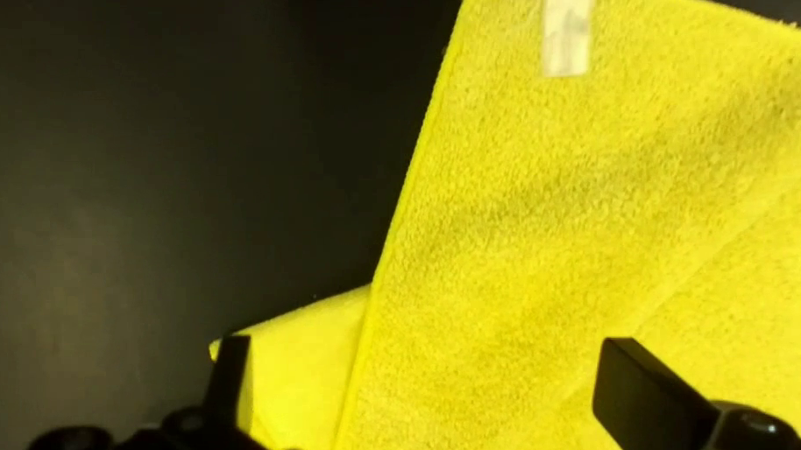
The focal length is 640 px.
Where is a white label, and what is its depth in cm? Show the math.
Pixel: (568, 29)
Edges: (543, 27), (591, 29)
Apparent size = √((591 − 543)² + (29 − 27)²) = 48 px
True size ≈ 1.9 cm
Depth = focal length × true size / apparent size = 640 × 1.9 / 48 = 25.3 cm
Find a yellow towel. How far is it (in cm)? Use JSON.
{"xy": [600, 214], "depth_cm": 27.6}
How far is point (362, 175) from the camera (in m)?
0.30
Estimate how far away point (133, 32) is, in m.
0.31
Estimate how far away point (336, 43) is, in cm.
29.1
